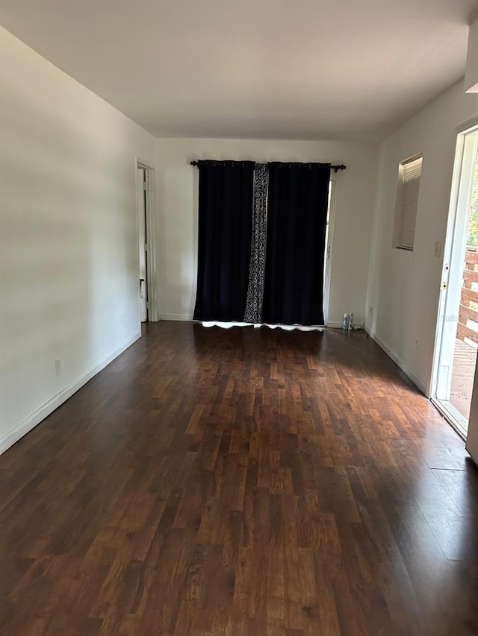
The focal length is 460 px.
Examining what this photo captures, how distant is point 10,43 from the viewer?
2619 millimetres

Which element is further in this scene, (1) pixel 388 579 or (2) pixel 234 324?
(2) pixel 234 324

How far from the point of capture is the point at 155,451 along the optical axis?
2789mm

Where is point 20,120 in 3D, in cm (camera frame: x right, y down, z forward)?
(-132, -119, 277)

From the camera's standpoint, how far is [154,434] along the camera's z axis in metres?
3.01

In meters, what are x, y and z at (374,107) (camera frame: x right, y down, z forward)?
(1.19, -1.86, 4.05)

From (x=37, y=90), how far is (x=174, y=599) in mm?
3002

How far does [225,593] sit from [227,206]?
4.88 meters

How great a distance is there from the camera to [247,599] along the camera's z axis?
1.71 metres

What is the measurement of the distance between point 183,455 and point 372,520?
1.13 meters

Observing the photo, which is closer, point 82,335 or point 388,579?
point 388,579

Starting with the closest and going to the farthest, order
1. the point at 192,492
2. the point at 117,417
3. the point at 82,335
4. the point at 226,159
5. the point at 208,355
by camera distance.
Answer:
the point at 192,492 < the point at 117,417 < the point at 82,335 < the point at 208,355 < the point at 226,159

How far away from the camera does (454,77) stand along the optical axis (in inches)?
125

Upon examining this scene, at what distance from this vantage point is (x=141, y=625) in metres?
1.58

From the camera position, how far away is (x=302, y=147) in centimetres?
588

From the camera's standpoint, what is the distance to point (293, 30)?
2.45 meters

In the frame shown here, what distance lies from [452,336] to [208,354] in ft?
7.82

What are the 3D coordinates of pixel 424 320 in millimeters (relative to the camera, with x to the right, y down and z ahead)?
(1557, 19, 3861)

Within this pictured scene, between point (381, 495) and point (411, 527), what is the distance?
261 millimetres

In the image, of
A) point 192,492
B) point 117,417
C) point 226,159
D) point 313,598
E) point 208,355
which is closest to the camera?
point 313,598

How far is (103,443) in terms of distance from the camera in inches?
114

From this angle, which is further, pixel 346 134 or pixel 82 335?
pixel 346 134

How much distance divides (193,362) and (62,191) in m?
2.00
